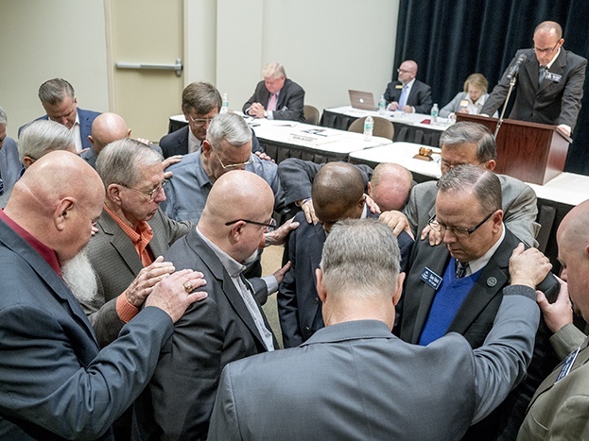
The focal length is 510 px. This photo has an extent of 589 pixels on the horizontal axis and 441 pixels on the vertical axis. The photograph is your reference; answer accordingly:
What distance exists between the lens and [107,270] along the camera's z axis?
1910mm

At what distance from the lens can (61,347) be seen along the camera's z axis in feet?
4.13

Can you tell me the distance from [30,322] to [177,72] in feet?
22.6

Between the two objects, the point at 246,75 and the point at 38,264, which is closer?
the point at 38,264

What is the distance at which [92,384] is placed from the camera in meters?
1.28

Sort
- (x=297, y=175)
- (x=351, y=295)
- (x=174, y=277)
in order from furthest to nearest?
(x=297, y=175), (x=174, y=277), (x=351, y=295)

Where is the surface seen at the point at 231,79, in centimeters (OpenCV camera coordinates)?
(-95, -211, 763)

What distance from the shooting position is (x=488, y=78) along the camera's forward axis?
876 centimetres

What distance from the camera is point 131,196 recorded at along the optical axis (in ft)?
6.62

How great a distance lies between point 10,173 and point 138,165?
1.58 m

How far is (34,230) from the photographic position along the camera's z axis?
52.8 inches

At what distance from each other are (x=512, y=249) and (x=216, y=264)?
105cm

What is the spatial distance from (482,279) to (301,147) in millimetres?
3160

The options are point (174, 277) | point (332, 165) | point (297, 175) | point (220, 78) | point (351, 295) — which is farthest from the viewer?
point (220, 78)

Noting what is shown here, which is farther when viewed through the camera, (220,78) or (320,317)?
(220,78)

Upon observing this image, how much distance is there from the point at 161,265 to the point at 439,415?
3.00 ft

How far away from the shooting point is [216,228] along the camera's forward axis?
5.45ft

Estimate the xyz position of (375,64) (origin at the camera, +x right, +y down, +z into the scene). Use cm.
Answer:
(153, -293, 958)

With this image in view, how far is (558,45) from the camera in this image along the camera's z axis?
15.6ft

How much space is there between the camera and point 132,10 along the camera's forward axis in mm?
7145

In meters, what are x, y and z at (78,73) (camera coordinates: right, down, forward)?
(-3.02, -2.06, 7.10)

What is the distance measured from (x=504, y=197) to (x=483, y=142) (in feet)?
1.11
